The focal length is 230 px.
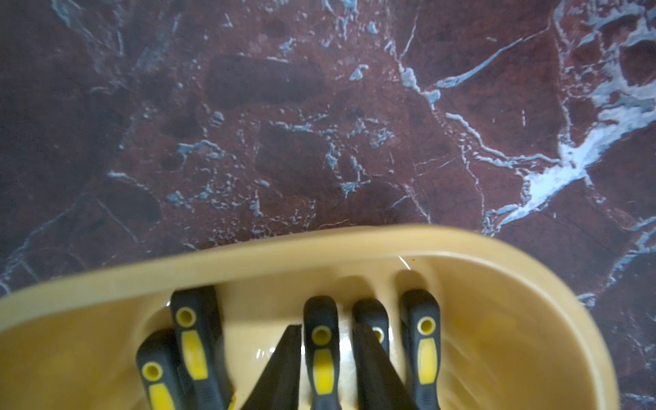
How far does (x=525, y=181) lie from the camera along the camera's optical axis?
0.382 feet

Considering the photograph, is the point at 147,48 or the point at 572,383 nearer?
the point at 572,383

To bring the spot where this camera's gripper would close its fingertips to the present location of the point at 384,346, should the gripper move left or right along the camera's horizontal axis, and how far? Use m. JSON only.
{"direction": "right", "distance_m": 0.025}

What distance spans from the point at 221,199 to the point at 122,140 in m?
0.050

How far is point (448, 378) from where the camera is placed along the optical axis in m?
0.112

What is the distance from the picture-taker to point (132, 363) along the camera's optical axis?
100mm

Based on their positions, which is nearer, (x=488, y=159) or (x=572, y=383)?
(x=572, y=383)

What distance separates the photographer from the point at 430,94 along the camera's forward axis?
0.110 metres

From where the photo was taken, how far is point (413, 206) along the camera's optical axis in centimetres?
11.4

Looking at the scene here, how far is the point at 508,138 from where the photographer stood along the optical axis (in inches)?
4.48

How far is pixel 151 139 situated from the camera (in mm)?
104

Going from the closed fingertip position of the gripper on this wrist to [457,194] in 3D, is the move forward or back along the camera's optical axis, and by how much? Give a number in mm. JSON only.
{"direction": "forward", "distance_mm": 20}

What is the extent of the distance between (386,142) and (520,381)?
0.095 meters

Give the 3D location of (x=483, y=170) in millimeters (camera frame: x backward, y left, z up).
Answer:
(-115, -78, 16)

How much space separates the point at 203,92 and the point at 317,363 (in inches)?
4.81

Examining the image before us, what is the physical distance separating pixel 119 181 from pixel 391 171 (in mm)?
127

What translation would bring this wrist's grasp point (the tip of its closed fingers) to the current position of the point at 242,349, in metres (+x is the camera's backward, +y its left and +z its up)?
(-0.017, 0.042, -0.016)

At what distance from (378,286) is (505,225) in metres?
0.072

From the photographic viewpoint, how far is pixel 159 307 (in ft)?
0.343

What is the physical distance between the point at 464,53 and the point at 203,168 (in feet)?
0.435

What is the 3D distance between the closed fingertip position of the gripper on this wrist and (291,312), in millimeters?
24

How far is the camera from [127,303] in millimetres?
93

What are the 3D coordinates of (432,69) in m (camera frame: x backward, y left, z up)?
(-0.109, -0.050, 0.060)

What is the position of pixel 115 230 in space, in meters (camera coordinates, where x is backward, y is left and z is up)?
(-0.107, 0.099, -0.011)

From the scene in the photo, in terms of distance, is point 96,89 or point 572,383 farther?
point 96,89
